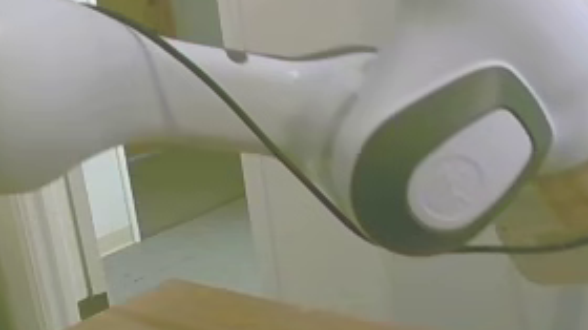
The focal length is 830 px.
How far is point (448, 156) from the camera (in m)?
0.407
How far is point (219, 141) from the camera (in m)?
0.508
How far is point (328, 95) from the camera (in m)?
0.480
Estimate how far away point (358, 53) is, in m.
0.525
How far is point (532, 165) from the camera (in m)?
0.422
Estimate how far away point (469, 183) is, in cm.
41.5
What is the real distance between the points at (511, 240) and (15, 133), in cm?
34.3
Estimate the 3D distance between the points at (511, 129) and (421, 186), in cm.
5.3
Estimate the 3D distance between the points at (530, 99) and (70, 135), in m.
0.226
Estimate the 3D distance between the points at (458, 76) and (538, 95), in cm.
4.7
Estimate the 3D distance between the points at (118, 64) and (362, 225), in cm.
15.1
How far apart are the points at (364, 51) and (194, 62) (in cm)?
11.4
